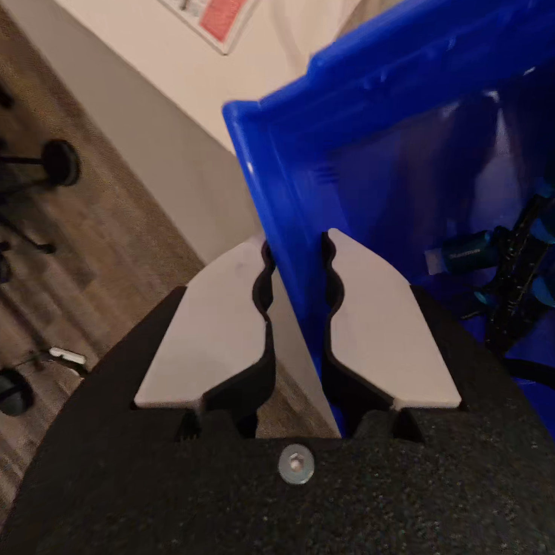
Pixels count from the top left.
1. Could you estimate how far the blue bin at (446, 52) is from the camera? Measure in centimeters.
Its depth is about 10.0 centimeters.
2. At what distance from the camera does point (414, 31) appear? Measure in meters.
Looks like 0.084 meters.
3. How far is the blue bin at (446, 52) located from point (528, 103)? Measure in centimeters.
Looks like 8.0 centimeters.
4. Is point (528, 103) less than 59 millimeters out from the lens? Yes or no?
No.
